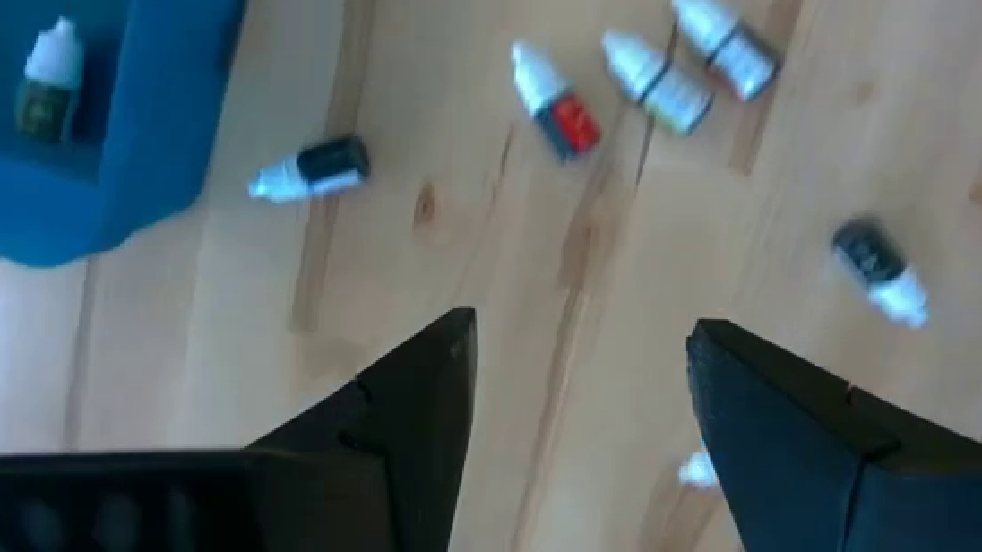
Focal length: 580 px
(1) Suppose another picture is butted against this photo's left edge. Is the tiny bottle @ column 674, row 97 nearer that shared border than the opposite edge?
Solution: no
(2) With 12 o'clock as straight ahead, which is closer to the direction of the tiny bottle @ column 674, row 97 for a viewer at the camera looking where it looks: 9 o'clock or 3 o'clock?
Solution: 3 o'clock
